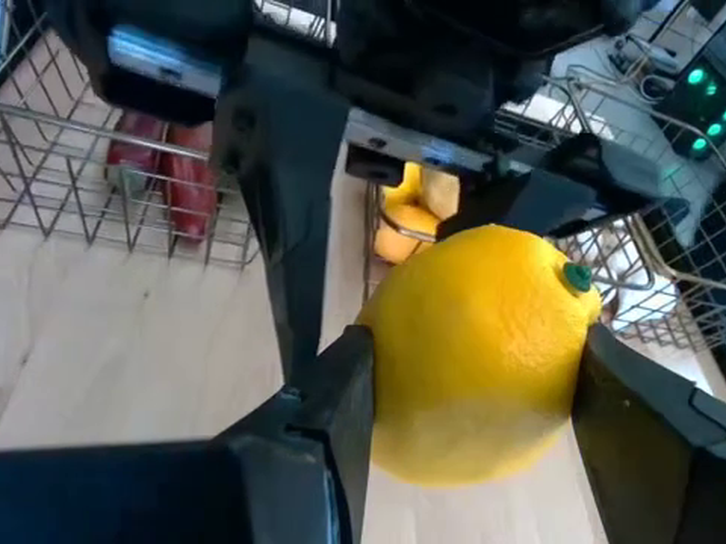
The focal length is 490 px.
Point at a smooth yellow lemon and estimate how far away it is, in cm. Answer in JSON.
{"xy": [477, 355], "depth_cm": 8.9}
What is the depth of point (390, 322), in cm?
9.8
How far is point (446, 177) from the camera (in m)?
0.396
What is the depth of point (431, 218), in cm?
41.2
